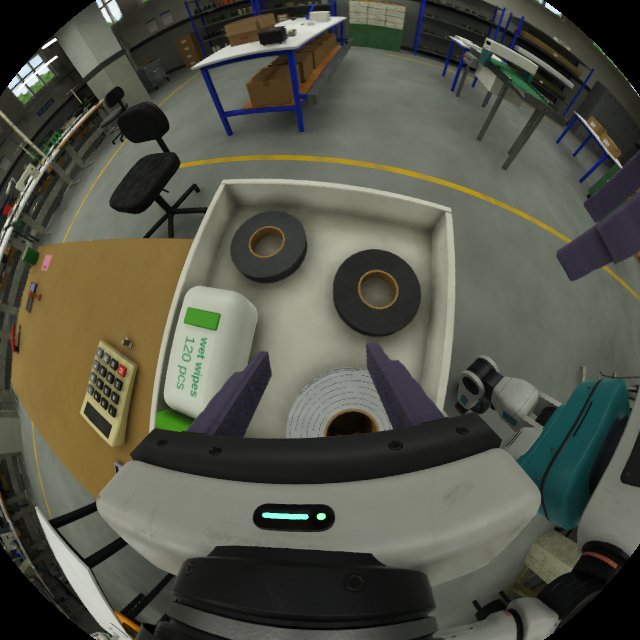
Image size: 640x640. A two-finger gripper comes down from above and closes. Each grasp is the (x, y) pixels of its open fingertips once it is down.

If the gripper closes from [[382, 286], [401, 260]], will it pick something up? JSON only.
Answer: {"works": true}

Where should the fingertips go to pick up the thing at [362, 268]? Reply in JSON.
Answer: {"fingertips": [[379, 305], [383, 340]]}

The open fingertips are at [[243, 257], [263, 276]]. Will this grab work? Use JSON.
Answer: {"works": false, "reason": "too_narrow"}

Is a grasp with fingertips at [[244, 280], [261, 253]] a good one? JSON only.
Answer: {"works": true}

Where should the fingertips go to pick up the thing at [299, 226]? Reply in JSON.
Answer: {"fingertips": [[232, 268], [261, 252]]}

